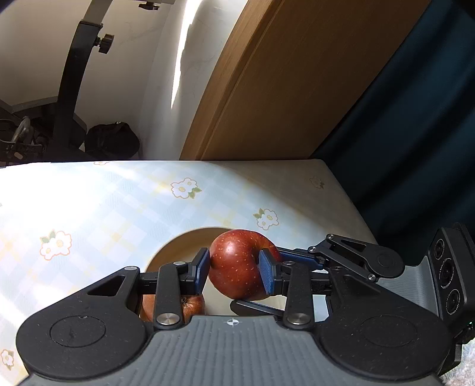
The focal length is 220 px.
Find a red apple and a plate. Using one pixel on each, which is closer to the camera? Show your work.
Red apple: at (242, 264), depth ≈ 14.2 cm
Plate: at (178, 246), depth ≈ 22.9 cm
Depths: 14.2 < 22.9
Closer: red apple
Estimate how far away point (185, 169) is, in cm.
33.7
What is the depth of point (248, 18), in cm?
22.3
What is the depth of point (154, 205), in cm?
27.3
